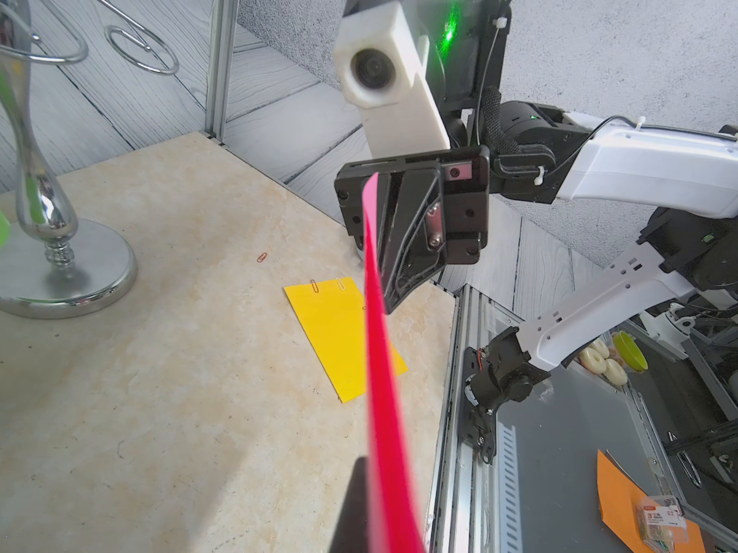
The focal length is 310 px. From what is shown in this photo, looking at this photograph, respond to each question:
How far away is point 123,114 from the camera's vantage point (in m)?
0.545

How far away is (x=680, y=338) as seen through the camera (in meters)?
1.116

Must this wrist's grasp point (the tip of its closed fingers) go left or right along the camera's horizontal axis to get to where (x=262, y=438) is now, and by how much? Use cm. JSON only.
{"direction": "left", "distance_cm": 12.7}

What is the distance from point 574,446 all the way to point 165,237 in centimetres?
82.0

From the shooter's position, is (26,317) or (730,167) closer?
(730,167)

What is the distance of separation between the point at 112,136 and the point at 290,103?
0.341 metres

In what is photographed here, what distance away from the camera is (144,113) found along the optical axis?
58.0 centimetres

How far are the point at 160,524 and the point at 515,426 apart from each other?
0.546 m

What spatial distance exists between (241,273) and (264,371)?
6.62 inches

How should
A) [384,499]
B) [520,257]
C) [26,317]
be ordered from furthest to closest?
[520,257], [26,317], [384,499]

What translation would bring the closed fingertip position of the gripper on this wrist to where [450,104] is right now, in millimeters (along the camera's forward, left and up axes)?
(136, -59, 170)

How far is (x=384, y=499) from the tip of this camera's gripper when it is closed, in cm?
2.2

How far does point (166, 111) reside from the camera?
624 mm

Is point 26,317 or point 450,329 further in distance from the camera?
point 450,329

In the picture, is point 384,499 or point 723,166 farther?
point 723,166

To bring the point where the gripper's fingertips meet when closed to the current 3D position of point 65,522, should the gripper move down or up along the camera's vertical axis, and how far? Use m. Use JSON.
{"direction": "down", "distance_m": 0.142}

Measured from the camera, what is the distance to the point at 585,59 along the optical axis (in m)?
0.535

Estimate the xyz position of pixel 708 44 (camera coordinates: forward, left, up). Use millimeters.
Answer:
(487, -508, 328)

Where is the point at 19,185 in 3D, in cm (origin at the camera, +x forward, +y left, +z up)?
(30.7, 34.4, 8.4)

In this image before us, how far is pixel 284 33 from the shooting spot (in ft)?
2.122

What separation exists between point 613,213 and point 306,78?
0.693m

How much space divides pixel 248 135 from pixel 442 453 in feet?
2.501

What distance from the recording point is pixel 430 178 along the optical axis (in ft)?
0.581

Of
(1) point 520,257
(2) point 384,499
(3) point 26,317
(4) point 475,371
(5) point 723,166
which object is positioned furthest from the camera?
(1) point 520,257

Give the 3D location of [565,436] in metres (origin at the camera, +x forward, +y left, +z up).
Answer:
(0.603, -0.390, -0.299)

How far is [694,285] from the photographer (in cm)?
34.2

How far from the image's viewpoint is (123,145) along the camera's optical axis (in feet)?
1.850
